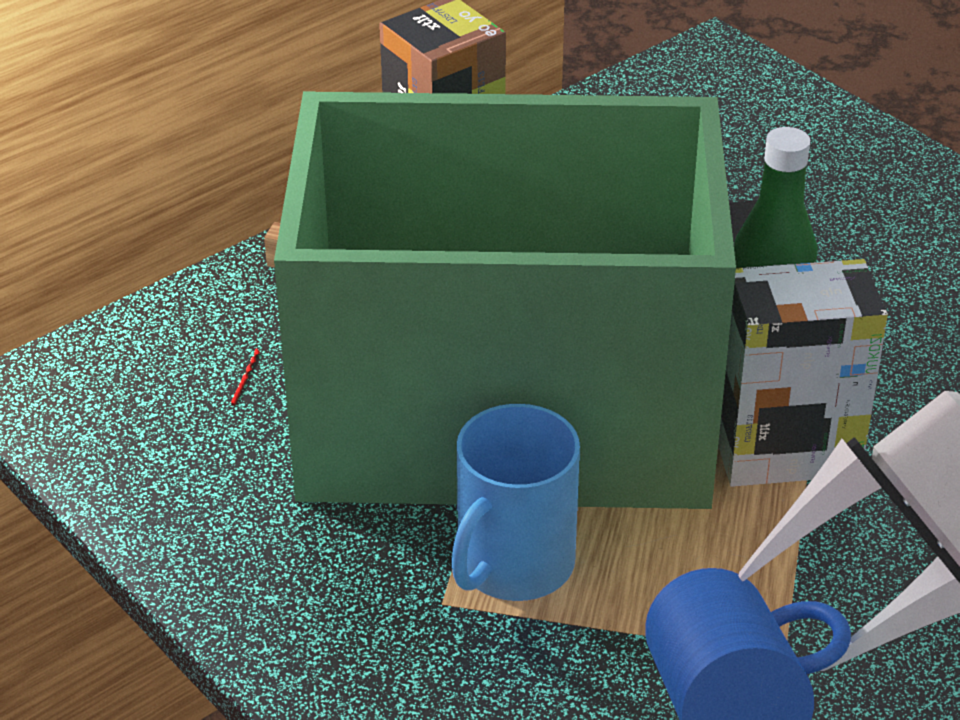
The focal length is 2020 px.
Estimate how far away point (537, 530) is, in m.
1.34
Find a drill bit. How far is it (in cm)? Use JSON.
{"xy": [244, 379], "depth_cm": 155.5}
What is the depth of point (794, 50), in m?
3.52
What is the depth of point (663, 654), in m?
1.14
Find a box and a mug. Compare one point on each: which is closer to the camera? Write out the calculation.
Box: pixel (798, 368), depth ≈ 140.0 cm
Mug: pixel (735, 649), depth ≈ 108.5 cm
Comparison: 108.5 < 140.0
Closer: mug
